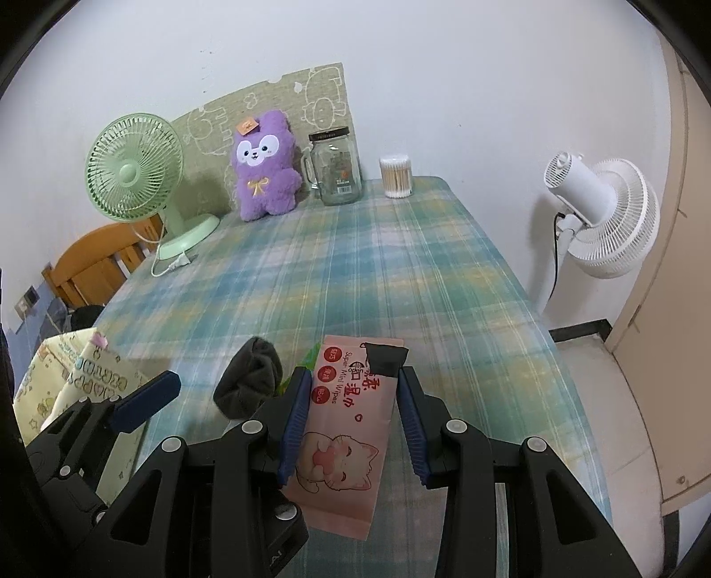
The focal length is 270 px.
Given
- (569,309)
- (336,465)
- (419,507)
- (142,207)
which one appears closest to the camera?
(336,465)

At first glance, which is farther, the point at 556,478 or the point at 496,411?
the point at 496,411

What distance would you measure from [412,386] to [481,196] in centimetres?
61.4

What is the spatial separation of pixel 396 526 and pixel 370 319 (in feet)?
0.58

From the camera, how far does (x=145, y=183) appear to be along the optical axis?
0.35 metres

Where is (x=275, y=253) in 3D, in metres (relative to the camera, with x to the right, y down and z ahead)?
(-0.112, -0.076, 0.382)

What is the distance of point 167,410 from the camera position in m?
0.21

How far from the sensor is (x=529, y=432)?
144 millimetres

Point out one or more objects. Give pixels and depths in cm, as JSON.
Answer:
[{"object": "pink wipes pack", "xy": [347, 427], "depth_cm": 10.4}]

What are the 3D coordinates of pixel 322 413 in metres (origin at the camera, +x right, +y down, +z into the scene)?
(-0.013, 0.046, 0.110)

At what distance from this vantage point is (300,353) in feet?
0.78

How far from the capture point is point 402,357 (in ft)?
0.40

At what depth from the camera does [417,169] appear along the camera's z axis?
0.53 meters

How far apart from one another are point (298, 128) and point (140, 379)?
529mm

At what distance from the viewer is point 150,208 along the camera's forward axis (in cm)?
39.3

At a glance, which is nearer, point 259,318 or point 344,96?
point 259,318

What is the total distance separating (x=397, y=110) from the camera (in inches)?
17.66

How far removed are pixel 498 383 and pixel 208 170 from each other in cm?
68.6
